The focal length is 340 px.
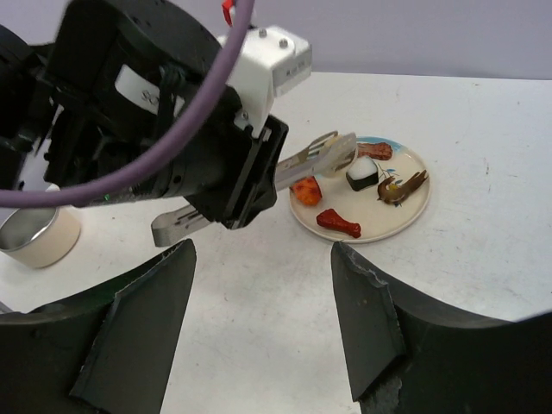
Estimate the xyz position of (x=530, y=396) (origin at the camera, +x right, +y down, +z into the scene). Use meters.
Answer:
(0.029, 0.021, 0.039)

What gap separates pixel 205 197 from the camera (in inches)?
10.76

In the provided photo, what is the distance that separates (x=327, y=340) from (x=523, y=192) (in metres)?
0.323

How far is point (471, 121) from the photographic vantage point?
547 mm

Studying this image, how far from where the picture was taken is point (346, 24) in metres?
0.659

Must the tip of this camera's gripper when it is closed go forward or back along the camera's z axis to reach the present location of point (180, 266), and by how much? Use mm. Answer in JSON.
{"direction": "back", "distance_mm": 21}

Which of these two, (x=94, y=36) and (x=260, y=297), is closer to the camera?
(x=94, y=36)

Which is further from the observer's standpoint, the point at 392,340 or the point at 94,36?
the point at 94,36

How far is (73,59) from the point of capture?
15.0 centimetres

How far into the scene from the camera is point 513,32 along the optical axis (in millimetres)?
539

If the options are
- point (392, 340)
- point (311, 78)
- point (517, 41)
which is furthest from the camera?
point (311, 78)

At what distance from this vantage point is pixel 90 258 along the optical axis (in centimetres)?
57.5

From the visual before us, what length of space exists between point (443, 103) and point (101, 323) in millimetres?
651

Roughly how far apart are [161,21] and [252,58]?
0.233ft

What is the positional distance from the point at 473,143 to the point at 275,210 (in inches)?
12.71

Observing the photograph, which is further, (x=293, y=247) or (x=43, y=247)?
(x=43, y=247)

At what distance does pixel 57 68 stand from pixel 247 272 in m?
0.361

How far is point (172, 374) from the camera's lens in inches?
16.20

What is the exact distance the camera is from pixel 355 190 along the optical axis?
0.501 m

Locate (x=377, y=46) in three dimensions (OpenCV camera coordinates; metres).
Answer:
(0.200, -0.329, 0.663)

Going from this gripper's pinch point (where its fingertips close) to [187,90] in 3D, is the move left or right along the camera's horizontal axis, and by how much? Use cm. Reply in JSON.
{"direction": "left", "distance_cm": 3.5}

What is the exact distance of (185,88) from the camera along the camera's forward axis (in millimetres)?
156

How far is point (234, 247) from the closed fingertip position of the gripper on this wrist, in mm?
367

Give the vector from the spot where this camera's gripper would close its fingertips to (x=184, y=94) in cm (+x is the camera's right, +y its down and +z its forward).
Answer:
(-3.7, -7.2, 0.9)

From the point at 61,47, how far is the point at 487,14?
2.079ft

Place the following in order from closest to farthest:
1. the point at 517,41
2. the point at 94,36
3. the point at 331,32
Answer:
the point at 94,36 < the point at 517,41 < the point at 331,32

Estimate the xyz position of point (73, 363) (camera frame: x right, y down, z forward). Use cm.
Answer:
(-3.8, 2.8, 6.2)
